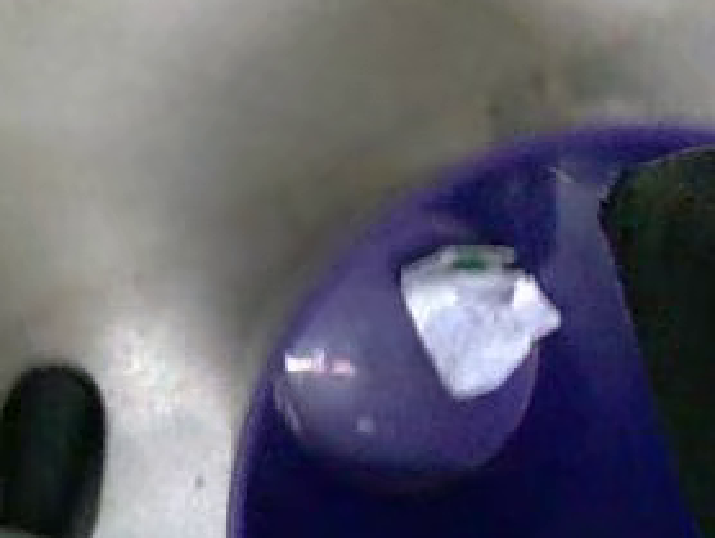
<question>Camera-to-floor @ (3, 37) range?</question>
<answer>about 60.5 cm</answer>
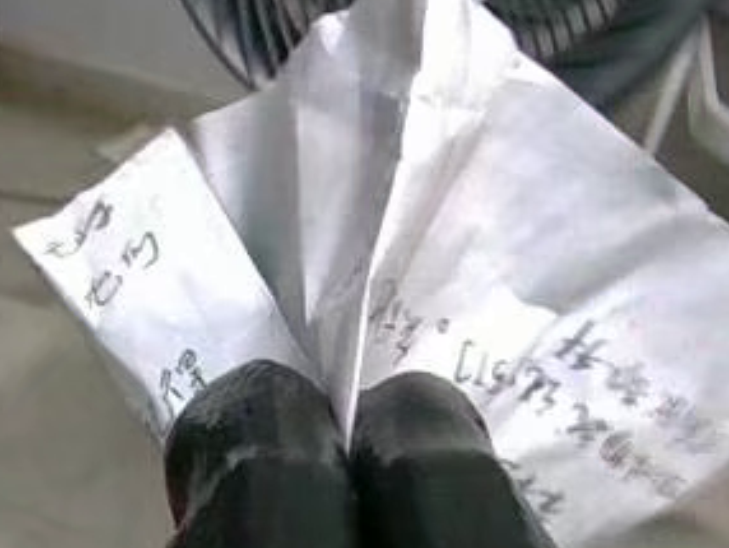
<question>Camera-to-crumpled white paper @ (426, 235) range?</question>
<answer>about 12.1 cm</answer>
